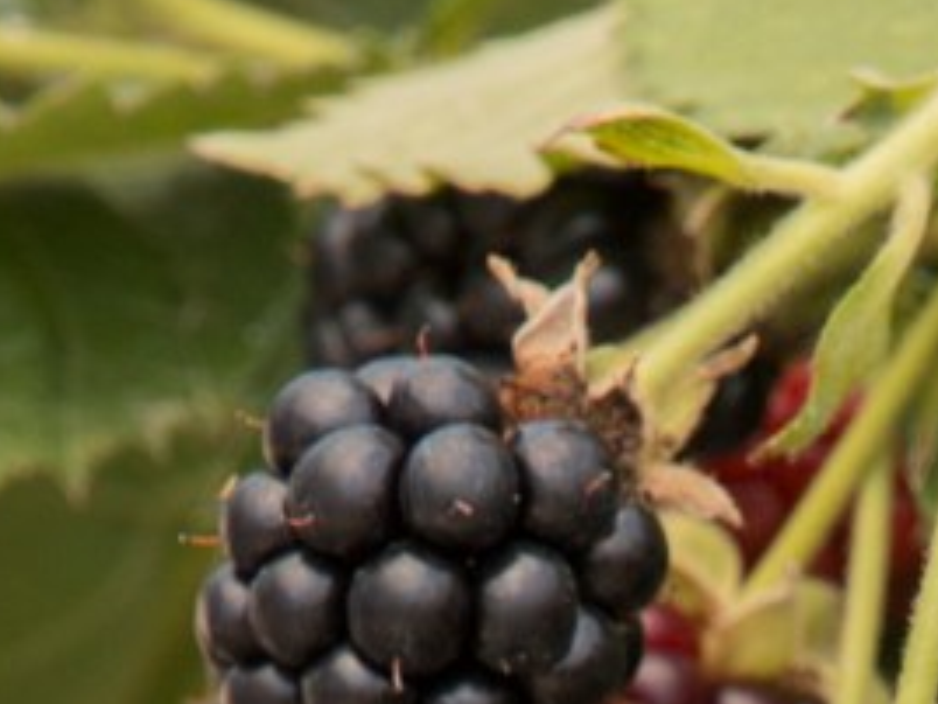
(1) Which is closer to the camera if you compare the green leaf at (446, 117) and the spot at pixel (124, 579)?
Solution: It looks like the green leaf at (446, 117) is nearer.
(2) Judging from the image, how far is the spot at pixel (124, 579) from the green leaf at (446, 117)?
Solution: It comes to 3.5 inches.
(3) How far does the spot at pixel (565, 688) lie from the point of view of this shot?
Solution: About 9.9 inches.
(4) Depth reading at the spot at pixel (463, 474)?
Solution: About 9.8 inches.
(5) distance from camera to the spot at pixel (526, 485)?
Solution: The camera is 9.9 inches from the spot at pixel (526, 485).
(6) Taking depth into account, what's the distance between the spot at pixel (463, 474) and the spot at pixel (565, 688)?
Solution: approx 0.4 inches
